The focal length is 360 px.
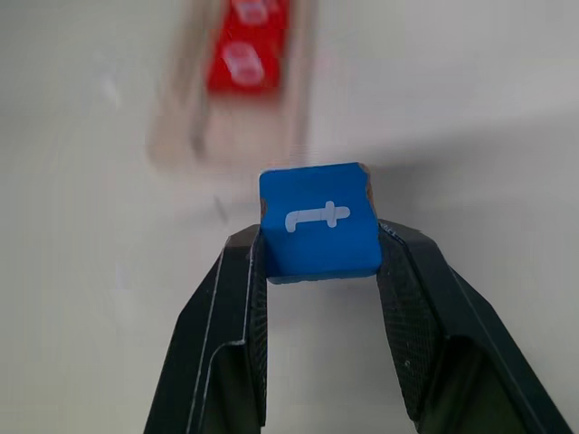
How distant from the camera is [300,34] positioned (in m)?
0.170

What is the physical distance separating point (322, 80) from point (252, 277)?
119mm

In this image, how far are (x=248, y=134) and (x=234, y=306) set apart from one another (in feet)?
0.326

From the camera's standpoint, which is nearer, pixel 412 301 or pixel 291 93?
pixel 412 301

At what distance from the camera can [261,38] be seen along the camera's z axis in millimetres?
164

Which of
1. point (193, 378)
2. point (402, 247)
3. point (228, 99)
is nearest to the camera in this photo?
point (193, 378)

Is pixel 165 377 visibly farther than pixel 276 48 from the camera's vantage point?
No

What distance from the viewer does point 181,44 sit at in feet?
0.548

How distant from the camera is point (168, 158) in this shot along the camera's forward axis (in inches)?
5.77

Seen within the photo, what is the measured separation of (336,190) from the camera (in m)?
0.098

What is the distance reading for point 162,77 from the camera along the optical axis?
0.161 m

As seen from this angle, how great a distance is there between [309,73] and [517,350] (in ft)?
0.455

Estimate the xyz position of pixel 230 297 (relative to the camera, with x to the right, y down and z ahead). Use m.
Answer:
(-0.010, 0.015, 0.066)

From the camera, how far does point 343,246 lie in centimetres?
9.0

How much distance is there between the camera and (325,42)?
170 mm

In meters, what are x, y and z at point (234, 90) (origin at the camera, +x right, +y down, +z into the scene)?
(-0.022, -0.055, 0.156)

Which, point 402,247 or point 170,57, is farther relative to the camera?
point 170,57

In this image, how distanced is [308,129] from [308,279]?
0.080 meters

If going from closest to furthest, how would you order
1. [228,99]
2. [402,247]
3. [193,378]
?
1. [193,378]
2. [402,247]
3. [228,99]

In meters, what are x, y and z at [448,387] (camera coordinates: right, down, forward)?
(0.029, 0.030, 0.062)

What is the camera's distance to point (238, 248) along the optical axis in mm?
80

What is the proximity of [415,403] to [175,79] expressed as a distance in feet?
0.506

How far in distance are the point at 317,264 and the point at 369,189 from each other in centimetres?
2.8
